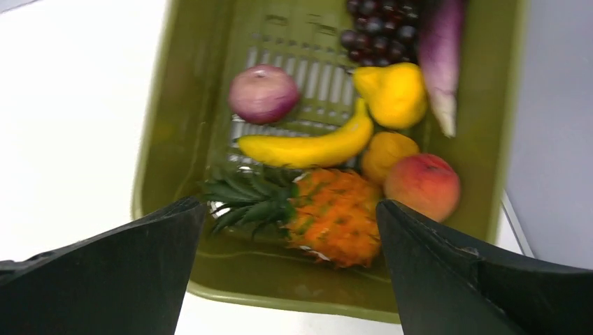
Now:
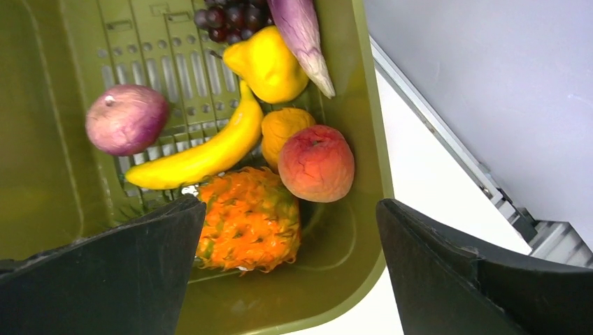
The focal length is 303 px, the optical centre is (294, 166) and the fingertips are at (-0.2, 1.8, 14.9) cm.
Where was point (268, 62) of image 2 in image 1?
[400, 90]
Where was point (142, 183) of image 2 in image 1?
[251, 151]
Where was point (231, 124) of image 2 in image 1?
[345, 129]
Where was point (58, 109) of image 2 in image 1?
[213, 67]
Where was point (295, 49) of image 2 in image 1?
[434, 87]
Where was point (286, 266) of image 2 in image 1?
[356, 270]
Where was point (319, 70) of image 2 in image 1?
[449, 111]
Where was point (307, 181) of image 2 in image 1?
[419, 196]
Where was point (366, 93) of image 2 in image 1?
[498, 141]
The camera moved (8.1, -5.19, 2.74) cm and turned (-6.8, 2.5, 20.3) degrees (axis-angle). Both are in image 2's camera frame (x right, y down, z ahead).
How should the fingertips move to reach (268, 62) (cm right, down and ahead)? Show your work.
Same point in image 1: (400, 90)
Lens distortion: small
With the camera's turn undone = (400, 90) rotated by (6.8, -2.5, -20.3) degrees = (350, 21)
Shift in x = 350 − 268 = 82 px
Pixels from centre = 350 − 294 = 56 px
Depth = (focal length × move right − pixels from centre × move ahead) ÷ shift = (303 × 8.1 − 56 × 2.74) ÷ 82 = (2454.3 − 153.44) ÷ 82 = 2300.86 ÷ 82 = 28.1 cm
Right of the camera = (x − centre x) × depth ÷ focal length = (268 − 294) × 28.1 ÷ 303 = -2.4 cm
Down from the camera = (y − centre y) × depth ÷ focal length = (62 − 166) × 28.1 ÷ 303 = -9.6 cm
From the fingertips = (right, down, depth) − fingertips = (-2.4, -9.6, 28.1) − (-0.2, 1.8, 14.9) = (-2.2, -11.4, 13.2) cm
Is that point where the fingertips would close? no
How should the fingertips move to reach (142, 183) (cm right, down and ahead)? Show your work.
Same point in image 1: (251, 151)
Lens distortion: small
With the camera's turn undone = (251, 151) rotated by (6.8, -2.5, -20.3) degrees = (228, 134)
Shift in x = 228 − 142 = 86 px
Pixels from centre = 228 − 294 = -66 px
Depth = (focal length × move right − pixels from centre × move ahead) ÷ shift = (303 × 8.1 − (-66) × 2.74) ÷ 86 = (2454.3 − (-180.84)) ÷ 86 = 2635.14 ÷ 86 = 30.6 cm
Right of the camera ≈ -15.5 cm
Down from the camera ≈ 1.8 cm
From the fingertips = (right, down, depth) − fingertips = (-15.5, 1.8, 30.6) − (-0.2, 1.8, 14.9) = (-15.3, 0.0, 15.7) cm
Is that point where the fingertips would close? no
